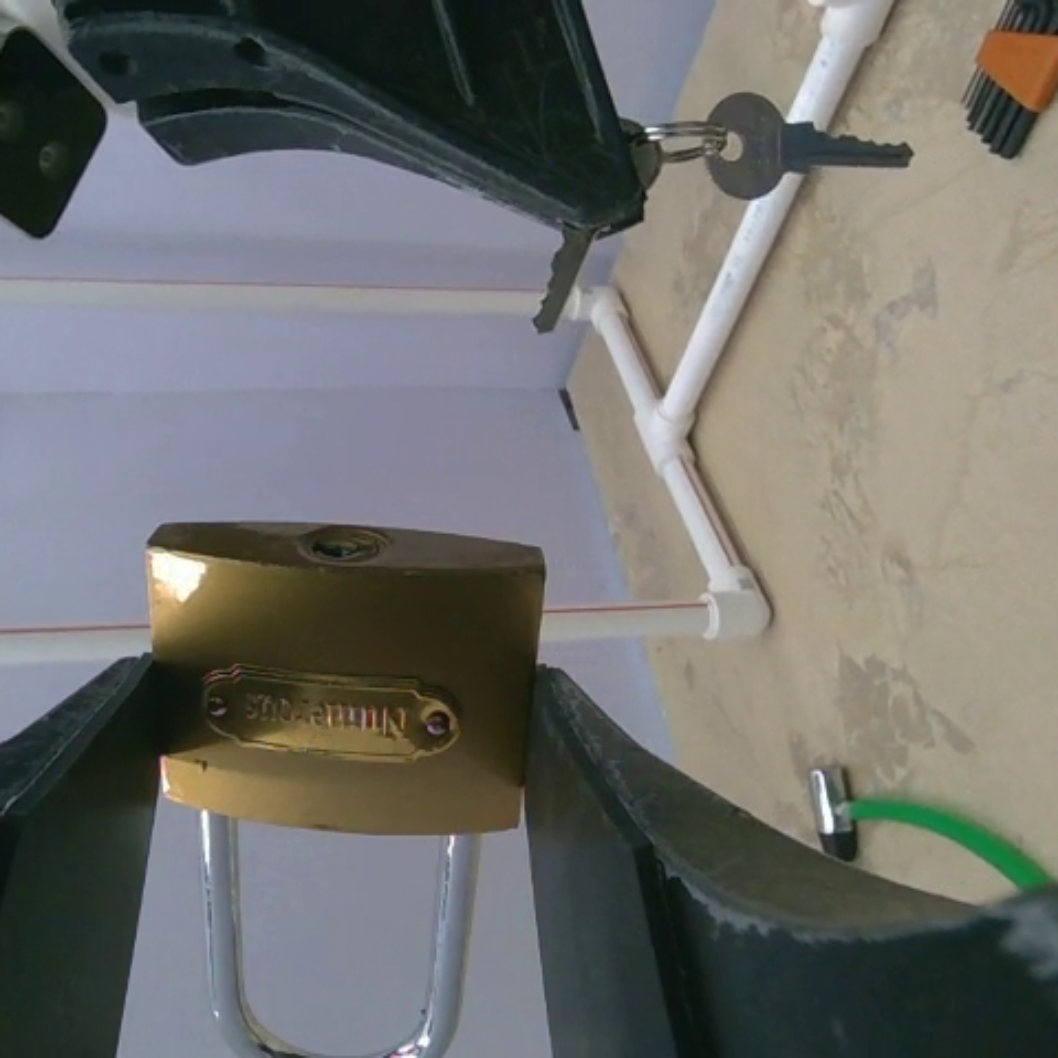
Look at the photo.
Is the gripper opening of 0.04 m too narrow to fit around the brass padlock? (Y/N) Y
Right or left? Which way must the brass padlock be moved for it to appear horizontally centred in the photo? right
